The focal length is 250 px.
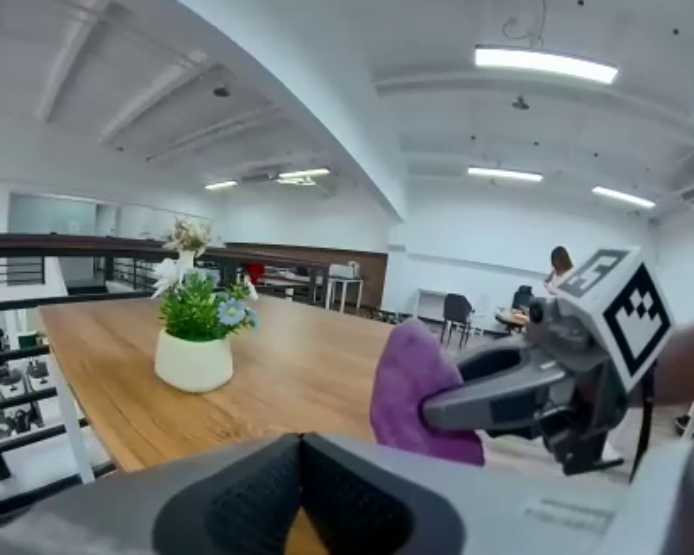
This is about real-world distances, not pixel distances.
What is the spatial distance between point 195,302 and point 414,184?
5809 millimetres

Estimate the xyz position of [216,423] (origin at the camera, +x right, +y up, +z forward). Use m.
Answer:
(-0.152, -0.177, 0.252)

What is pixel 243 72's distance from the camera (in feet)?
4.315

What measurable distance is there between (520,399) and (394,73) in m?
3.947

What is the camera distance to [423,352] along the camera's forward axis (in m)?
0.191

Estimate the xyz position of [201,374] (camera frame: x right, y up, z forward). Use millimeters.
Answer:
(-204, -138, 307)

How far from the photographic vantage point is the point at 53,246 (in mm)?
523

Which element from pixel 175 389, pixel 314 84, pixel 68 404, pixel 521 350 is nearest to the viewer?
pixel 521 350

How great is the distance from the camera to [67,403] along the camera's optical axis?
0.481 m

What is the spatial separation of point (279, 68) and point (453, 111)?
303.6 cm

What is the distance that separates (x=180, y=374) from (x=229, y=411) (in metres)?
0.093

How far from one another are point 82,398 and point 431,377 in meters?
0.410

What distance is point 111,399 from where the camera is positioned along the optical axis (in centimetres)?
22.0

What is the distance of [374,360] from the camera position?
0.592m

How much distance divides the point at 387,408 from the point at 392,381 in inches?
0.86

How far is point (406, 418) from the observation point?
17.7cm

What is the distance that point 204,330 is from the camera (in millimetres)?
326

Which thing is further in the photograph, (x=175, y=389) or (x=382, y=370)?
(x=175, y=389)

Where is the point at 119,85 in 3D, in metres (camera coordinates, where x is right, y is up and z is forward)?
(-3.423, 3.291, 2.629)

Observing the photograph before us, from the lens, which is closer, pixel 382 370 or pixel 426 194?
pixel 382 370

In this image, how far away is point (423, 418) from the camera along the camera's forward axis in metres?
0.174

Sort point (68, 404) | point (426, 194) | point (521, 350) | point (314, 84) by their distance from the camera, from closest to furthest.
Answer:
1. point (521, 350)
2. point (68, 404)
3. point (314, 84)
4. point (426, 194)

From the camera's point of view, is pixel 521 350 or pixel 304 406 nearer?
pixel 521 350
